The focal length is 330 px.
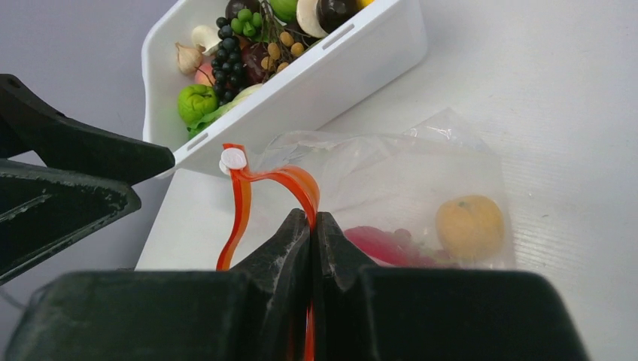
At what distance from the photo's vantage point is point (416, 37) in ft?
1.251

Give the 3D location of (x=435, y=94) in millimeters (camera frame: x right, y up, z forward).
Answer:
(151, 107, 409)

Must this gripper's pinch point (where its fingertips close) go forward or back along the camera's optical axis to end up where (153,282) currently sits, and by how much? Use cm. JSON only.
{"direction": "back", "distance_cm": 11.5}

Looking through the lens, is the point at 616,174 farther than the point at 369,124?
No

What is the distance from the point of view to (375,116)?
445mm

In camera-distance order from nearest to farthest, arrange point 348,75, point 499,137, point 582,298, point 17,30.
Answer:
1. point 582,298
2. point 499,137
3. point 348,75
4. point 17,30

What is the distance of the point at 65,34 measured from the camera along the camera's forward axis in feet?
1.695

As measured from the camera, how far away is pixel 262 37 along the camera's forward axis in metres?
0.506

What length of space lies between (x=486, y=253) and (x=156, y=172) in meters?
0.305

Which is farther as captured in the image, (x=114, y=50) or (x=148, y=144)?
(x=114, y=50)

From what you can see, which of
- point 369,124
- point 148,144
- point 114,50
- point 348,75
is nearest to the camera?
point 148,144

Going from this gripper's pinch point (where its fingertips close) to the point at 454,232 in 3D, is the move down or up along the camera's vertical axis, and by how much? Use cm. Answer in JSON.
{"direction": "down", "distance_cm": 3.7}

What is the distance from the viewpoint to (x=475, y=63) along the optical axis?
39.3cm

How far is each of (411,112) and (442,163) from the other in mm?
85

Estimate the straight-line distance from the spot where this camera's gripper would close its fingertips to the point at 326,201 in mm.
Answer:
280

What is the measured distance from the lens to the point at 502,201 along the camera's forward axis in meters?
0.335

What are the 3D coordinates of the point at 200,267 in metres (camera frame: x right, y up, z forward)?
(-0.195, -0.149, 0.544)

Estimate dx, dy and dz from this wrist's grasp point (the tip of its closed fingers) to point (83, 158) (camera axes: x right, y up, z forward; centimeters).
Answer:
(-15.4, 3.2, 6.7)

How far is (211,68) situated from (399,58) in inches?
13.75

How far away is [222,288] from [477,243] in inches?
13.32

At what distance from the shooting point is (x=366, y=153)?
425mm

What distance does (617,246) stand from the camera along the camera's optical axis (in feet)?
0.913

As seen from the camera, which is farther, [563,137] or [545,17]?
[545,17]

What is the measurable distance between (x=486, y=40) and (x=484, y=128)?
11.9cm

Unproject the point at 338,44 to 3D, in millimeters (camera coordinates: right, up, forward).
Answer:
(22, 134, 322)

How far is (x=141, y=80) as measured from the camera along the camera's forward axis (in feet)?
2.026

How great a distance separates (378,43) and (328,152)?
0.156 m
